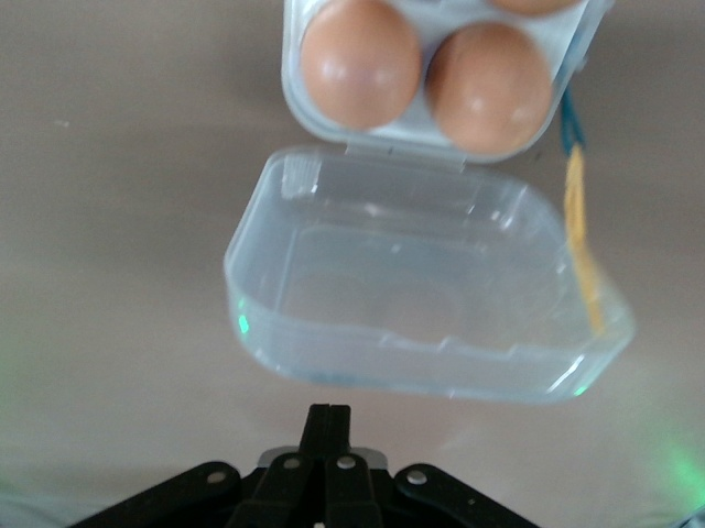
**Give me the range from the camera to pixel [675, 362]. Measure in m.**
0.310 metres.

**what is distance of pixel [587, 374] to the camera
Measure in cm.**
29.1 centimetres.

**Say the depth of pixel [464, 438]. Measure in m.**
0.379 metres.

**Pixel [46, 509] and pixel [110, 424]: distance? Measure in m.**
0.247 metres.

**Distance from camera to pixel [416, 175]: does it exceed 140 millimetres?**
Yes.

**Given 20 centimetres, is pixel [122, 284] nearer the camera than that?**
No.

